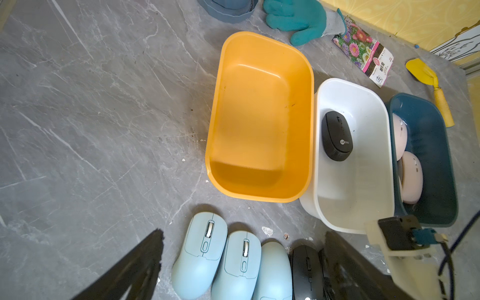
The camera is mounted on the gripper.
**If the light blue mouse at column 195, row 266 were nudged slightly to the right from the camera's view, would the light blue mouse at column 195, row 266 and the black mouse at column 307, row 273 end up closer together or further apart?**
Closer together

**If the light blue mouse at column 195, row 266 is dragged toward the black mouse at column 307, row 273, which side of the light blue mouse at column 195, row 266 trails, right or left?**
Left

